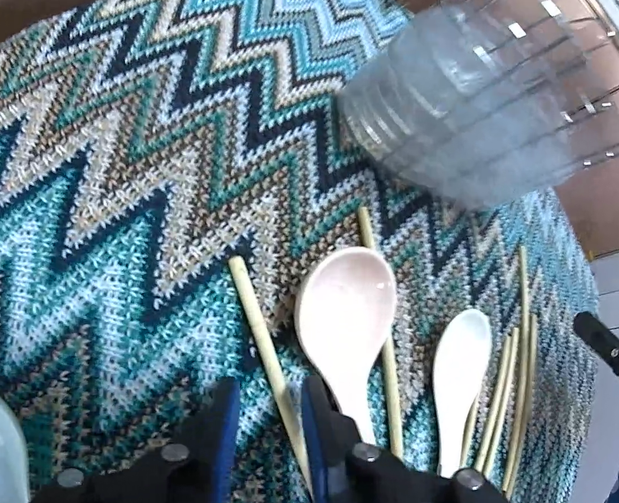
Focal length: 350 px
[request] Please tell me the depth of point column 538, row 132 as seen from the camera. (in millimetres)
[reply] 137 millimetres
[request] From the camera, how far is the zigzag cloth at column 96, row 187, in millimetres?
[reply] 116 millimetres
[request] Find a white spoon and give the pixel.
[reply] column 460, row 356
[request] Tell me: point column 270, row 254 or point column 505, row 442, which is nearer the camera?
[reply] Point column 270, row 254
